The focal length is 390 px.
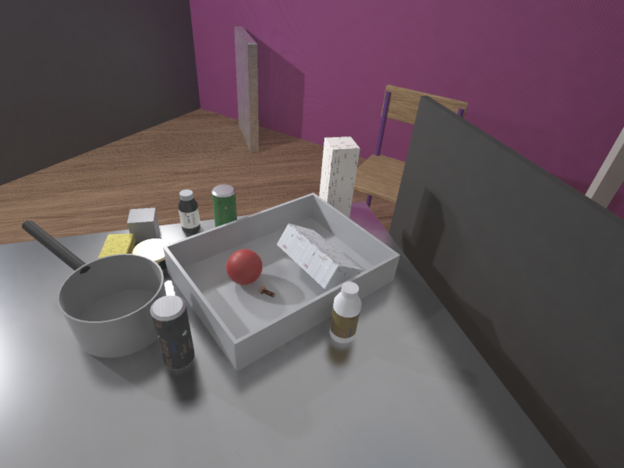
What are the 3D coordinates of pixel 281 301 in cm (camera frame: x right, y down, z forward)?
(-6.2, 13.9, 81.1)

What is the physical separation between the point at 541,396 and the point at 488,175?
17.67 inches

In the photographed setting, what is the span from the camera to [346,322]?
2.313ft

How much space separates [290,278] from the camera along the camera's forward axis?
866 millimetres

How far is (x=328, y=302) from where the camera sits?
2.478 feet

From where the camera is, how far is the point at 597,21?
2124mm

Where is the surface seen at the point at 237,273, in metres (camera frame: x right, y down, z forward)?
(-0.151, 0.080, 0.795)

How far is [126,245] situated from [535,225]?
2.748 ft

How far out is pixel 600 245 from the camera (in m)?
0.61

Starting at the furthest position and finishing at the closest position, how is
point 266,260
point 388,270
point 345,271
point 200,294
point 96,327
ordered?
point 266,260, point 388,270, point 345,271, point 200,294, point 96,327

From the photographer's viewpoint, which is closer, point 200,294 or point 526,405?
point 200,294

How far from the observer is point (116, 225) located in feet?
7.62

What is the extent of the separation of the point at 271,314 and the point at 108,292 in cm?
32.9

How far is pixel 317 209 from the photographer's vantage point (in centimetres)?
102.5

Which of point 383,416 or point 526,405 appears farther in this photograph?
point 526,405

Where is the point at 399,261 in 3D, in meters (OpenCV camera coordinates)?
(0.210, 0.066, 0.943)

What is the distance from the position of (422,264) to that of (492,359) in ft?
1.03

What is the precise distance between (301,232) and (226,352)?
0.30 metres

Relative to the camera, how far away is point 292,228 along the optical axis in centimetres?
85.6

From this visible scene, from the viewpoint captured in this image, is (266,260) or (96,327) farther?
(266,260)

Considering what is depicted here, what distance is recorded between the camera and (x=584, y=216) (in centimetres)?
63.1

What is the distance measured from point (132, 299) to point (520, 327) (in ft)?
2.56

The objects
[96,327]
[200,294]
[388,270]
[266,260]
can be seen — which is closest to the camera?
[96,327]
